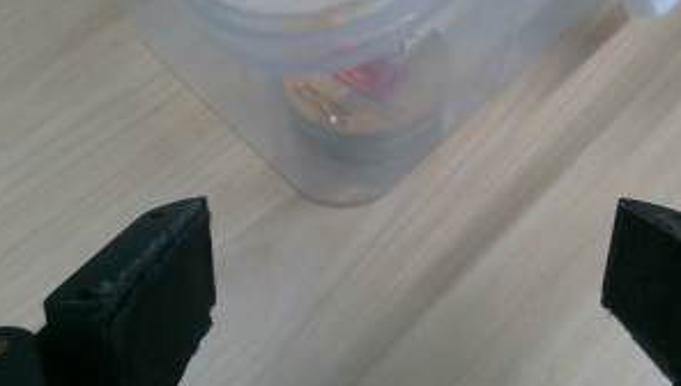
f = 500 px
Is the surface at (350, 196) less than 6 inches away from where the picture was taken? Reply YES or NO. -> NO.
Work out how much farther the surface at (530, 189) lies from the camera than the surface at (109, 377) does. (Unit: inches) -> 5.3 inches.
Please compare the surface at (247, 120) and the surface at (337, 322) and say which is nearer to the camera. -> The surface at (337, 322).
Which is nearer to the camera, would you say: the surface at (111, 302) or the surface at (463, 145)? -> The surface at (111, 302).
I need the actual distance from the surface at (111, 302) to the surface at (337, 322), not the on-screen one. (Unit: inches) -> 5.1 inches.
